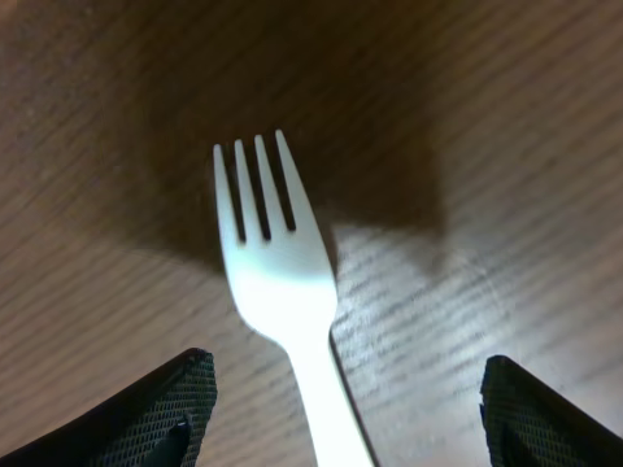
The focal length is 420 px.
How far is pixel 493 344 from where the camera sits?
120 millimetres

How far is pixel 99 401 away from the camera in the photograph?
138mm

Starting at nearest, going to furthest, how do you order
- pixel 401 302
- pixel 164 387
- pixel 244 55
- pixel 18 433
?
pixel 164 387
pixel 244 55
pixel 401 302
pixel 18 433

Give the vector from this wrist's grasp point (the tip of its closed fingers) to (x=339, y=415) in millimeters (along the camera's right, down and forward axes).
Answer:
(1, 23, 38)

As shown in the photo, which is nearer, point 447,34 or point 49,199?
point 447,34

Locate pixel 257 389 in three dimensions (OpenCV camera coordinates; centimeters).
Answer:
(-1.6, 4.8, 13.2)

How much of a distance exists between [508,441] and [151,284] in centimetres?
9.6

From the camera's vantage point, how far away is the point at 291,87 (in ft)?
0.322

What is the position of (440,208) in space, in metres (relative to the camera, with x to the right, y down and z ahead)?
(0.033, -0.006, 0.106)

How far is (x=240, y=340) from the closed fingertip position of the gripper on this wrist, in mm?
42

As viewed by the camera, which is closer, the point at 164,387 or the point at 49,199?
the point at 164,387

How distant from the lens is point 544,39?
0.293 ft

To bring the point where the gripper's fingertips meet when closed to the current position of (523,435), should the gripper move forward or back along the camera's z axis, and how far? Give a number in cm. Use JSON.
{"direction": "back", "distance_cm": 2.3}

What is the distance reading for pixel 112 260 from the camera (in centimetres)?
11.9

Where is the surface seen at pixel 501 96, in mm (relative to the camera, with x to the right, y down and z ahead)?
(44, -32, 94)

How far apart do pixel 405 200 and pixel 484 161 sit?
22mm

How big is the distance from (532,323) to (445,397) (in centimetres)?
3.5

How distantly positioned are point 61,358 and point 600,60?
0.166m

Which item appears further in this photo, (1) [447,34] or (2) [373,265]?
(2) [373,265]

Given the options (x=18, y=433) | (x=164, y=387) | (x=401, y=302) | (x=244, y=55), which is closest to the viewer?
(x=164, y=387)

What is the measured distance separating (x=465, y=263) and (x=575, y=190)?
33 millimetres

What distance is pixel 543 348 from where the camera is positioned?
119 mm

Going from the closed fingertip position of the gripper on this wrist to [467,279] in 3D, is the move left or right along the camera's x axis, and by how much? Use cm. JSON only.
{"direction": "right", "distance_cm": 3.5}

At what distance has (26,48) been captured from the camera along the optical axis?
0.100 meters

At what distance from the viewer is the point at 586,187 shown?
3.95 inches

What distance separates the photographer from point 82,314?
126 mm
